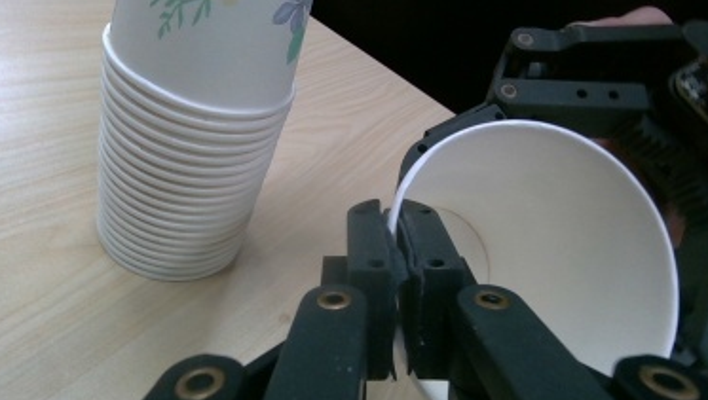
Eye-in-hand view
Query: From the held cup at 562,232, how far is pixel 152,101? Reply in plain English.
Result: Measured point to point, the held cup at 562,232 and pixel 152,101 are 5.7 inches apart.
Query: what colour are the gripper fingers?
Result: black or very dark grey
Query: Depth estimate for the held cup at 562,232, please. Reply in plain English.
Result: Looking through the camera, the held cup at 562,232 is about 5.3 inches away.
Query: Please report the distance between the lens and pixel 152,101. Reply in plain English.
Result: The camera sees pixel 152,101 at a depth of 5.5 inches.
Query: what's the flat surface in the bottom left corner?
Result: It's a light wood-grain tabletop.
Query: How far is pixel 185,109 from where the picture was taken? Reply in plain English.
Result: The depth of pixel 185,109 is 5.5 inches.
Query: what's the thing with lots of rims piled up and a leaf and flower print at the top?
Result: It's a stack of paper cups.
